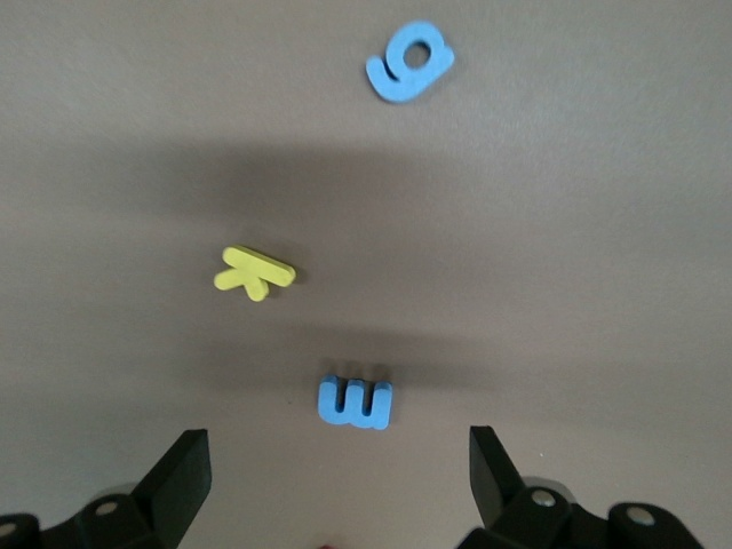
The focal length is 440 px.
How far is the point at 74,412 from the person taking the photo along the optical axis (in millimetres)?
243

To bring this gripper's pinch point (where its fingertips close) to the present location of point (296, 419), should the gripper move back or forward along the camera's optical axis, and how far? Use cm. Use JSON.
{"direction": "forward", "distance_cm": 7.1}

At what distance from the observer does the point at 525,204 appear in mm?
195

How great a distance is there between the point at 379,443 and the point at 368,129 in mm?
159

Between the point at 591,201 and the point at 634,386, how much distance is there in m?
0.095

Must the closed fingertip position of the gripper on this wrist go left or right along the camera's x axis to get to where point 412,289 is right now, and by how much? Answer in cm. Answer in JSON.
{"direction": "right", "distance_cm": 3.2}

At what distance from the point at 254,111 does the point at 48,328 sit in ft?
0.520

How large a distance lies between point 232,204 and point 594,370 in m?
0.191

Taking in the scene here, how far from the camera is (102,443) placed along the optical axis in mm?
248

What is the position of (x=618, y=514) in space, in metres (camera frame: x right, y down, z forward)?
(0.055, 0.053, 0.097)

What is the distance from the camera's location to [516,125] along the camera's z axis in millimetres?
187

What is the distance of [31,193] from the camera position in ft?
0.688

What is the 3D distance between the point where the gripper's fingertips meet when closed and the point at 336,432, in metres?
0.076

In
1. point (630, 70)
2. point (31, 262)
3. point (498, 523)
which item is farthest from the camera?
point (31, 262)

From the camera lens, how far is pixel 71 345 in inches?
9.11

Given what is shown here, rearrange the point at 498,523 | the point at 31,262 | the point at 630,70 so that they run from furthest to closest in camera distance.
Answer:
the point at 31,262, the point at 630,70, the point at 498,523

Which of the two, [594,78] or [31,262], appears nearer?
[594,78]

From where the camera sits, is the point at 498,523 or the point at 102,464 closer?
the point at 498,523

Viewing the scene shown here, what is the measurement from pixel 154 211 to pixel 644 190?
22.1 cm

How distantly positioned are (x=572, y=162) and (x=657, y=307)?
8.0 cm

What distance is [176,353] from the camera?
0.750ft

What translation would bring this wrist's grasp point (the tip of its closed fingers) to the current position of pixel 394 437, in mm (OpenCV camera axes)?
(24, 25, 70)

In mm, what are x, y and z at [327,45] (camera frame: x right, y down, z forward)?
(-17, -96, 183)

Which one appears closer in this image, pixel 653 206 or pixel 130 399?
pixel 653 206

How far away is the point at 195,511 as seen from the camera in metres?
0.136

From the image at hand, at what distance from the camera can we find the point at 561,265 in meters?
0.202

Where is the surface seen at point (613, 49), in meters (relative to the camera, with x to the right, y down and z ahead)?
(0.099, -0.091, 0.176)
